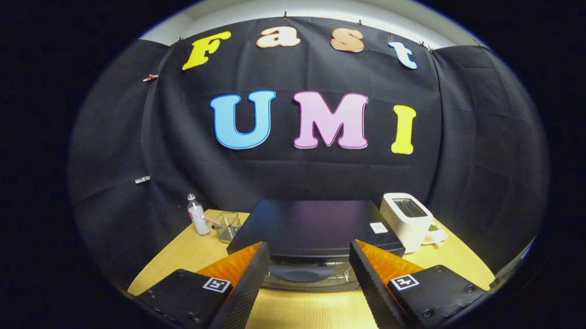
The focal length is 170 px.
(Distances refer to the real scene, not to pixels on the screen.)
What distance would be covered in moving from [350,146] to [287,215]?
566mm

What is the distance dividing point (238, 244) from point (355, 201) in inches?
12.65

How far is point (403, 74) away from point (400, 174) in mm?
730

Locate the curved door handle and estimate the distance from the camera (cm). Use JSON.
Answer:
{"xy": [302, 273], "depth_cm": 22.0}

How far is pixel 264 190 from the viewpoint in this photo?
2.705ft

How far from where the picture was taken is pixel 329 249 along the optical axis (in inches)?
9.36

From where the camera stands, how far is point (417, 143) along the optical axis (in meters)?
0.780

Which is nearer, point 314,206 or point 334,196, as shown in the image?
point 314,206

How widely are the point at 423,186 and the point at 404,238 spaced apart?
0.720 meters

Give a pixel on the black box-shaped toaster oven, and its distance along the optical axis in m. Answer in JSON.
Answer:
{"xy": [315, 229], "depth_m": 0.300}

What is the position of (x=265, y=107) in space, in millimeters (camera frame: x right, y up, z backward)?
(-136, 319, -755)

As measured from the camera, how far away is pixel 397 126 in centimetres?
76.7

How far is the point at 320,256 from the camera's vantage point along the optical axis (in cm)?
22.3

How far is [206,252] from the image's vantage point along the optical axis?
0.428 m

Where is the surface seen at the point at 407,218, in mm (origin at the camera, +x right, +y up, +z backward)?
(310, -165, -351)

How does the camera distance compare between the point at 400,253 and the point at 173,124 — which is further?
the point at 173,124

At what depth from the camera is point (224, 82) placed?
732 mm

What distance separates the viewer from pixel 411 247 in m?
0.345
